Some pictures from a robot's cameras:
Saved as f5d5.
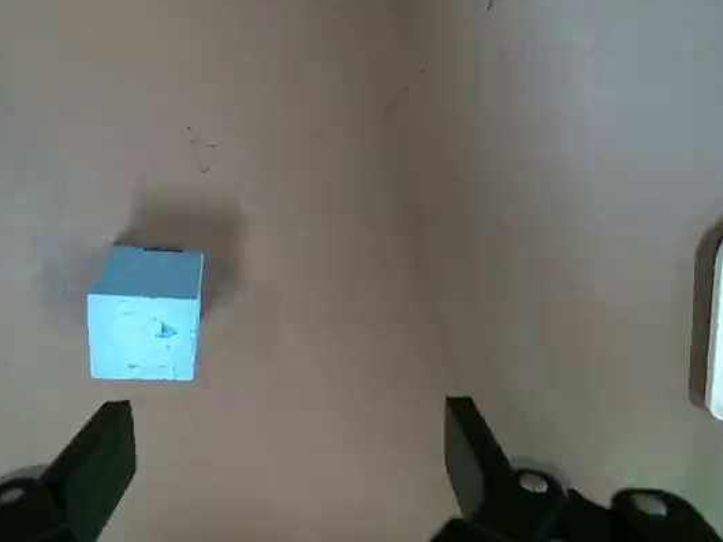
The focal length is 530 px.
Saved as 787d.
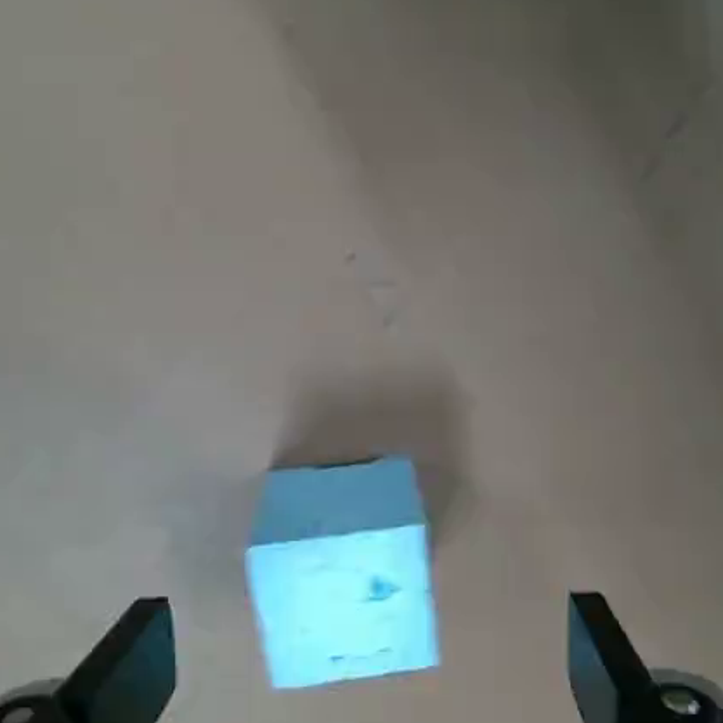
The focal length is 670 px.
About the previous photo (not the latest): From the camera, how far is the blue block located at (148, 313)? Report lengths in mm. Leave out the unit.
309

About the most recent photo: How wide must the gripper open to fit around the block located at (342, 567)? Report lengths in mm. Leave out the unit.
63

